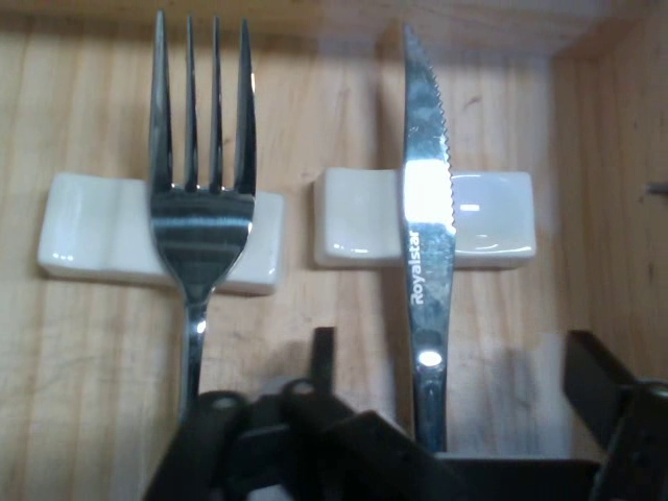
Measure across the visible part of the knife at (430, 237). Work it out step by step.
Physical size ≈ 1.7 cm
Edges: (402, 238), (454, 237)
Apparent size = √((454 - 402)² + (238 - 237)²) = 52 px
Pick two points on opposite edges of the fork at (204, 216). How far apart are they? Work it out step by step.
Physical size ≈ 3.0 cm
Edges: (150, 216), (252, 216)
Apparent size = 252 - 150 = 102 px
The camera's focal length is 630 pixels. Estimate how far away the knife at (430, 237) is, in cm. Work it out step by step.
Distance = focal length · physical size / apparent size = 630 · 1.7 / 52 = 20.6 cm
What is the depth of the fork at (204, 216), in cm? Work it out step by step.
Distance = focal length · physical size / apparent size = 630 · 3.0 / 102 = 18.5 cm
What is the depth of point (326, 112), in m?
0.226
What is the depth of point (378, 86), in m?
0.230
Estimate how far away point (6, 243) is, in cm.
20.5
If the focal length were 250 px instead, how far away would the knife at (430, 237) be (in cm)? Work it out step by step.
Distance = focal length · physical size / apparent size = 250 · 1.7 / 52 = 8.2 cm
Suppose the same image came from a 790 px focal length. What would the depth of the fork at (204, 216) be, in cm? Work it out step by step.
Distance = focal length · physical size / apparent size = 790 · 3.0 / 102 = 23.2 cm
